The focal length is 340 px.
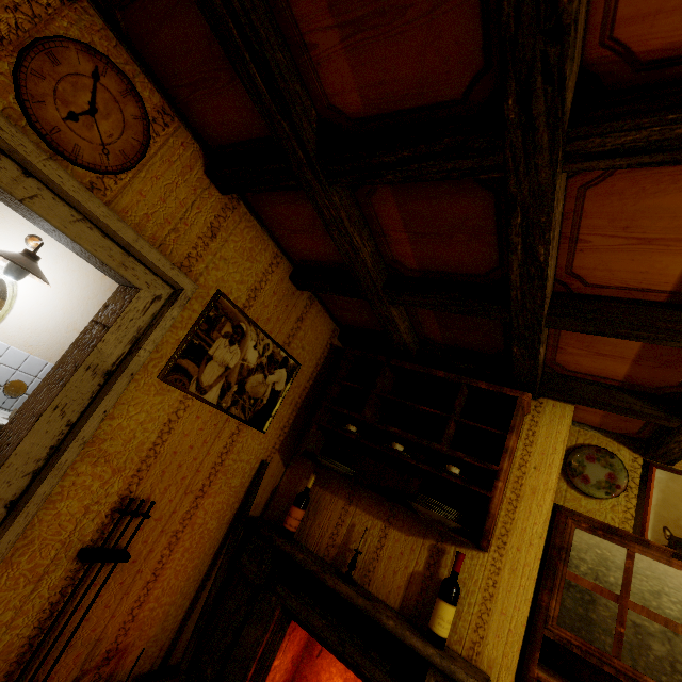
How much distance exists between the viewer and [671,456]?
87.1 inches

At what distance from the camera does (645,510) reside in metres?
2.26

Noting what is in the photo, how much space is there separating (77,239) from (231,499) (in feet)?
6.15

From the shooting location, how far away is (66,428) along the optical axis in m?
1.50

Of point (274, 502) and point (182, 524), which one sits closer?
point (182, 524)

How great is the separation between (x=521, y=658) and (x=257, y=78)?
339 centimetres

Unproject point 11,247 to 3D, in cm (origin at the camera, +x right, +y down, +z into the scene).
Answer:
(-307, -87, 317)

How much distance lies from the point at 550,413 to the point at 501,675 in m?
1.46

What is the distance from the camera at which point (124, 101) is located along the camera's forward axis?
145 centimetres

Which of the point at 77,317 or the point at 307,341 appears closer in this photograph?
the point at 307,341

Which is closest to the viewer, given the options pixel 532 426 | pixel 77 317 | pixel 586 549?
pixel 586 549

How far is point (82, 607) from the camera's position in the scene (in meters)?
1.72

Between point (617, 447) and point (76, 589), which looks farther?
point (617, 447)

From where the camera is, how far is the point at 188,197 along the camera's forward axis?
175 centimetres

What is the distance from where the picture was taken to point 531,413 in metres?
2.34

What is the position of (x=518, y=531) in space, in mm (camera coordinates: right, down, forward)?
(1061, 1137, 2039)

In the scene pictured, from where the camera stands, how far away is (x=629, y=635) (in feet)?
5.64

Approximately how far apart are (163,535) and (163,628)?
68 cm

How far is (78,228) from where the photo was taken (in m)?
1.40

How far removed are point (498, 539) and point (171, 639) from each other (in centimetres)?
220

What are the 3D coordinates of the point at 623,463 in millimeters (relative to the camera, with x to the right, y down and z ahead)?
(2030, 876, 2447)

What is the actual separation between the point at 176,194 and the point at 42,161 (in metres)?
0.54

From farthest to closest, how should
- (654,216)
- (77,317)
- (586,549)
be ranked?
1. (77,317)
2. (586,549)
3. (654,216)
